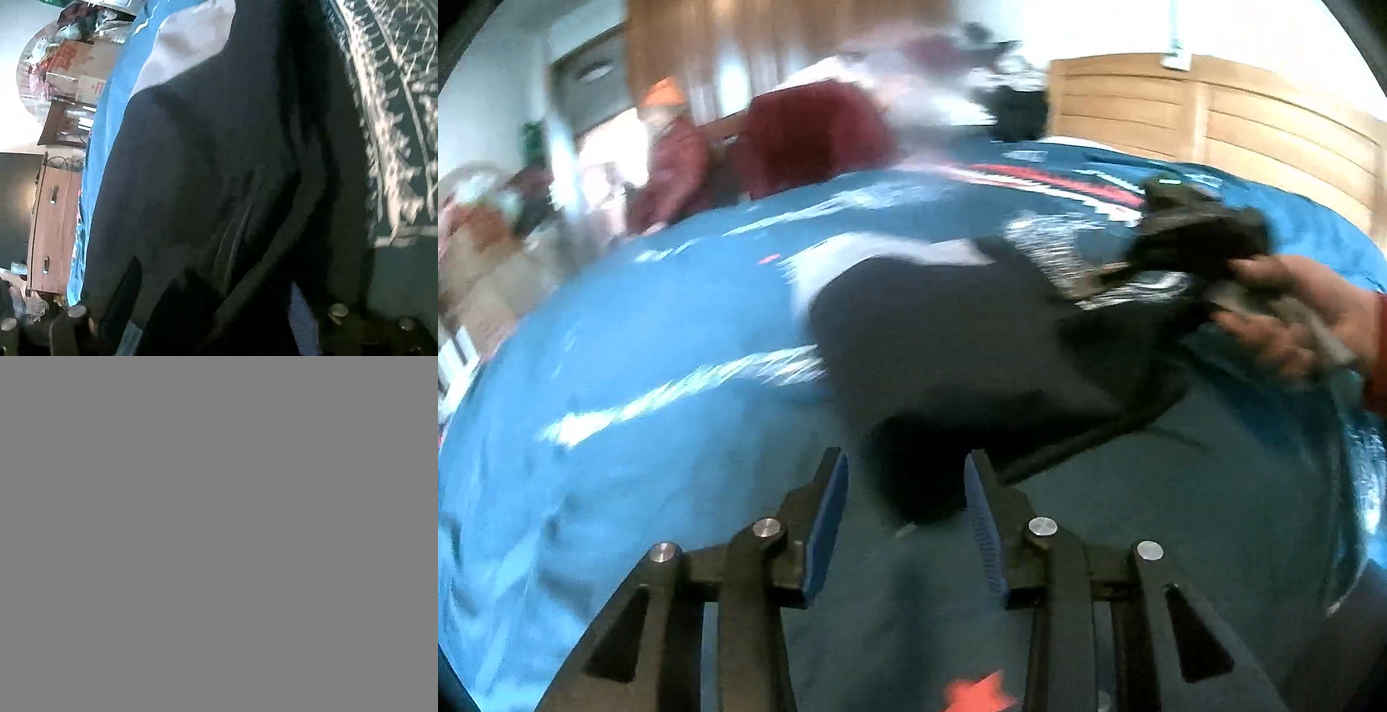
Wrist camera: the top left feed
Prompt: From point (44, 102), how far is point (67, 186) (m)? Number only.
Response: 0.661

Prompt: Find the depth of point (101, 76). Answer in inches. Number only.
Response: 53.6

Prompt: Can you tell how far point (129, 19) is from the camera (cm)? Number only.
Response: 150.1

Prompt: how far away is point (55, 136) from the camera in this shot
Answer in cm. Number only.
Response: 142.7

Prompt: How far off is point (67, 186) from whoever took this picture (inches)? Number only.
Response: 49.5

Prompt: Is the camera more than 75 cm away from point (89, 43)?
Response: Yes

